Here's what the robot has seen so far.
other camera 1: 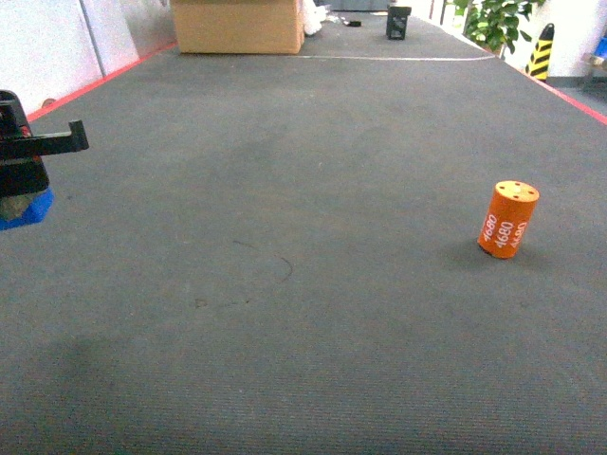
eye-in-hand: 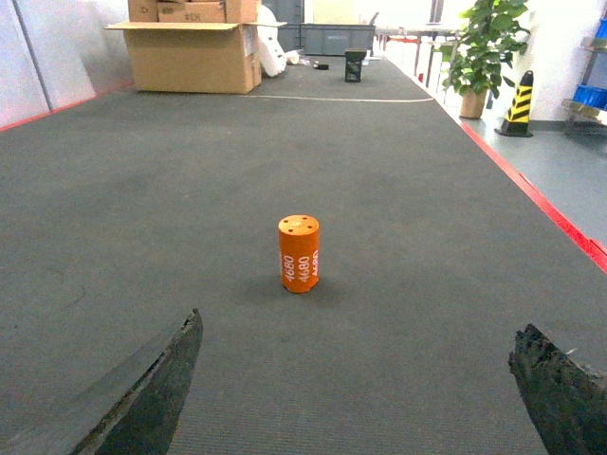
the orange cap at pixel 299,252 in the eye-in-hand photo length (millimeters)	89
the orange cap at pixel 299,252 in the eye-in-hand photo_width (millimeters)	41
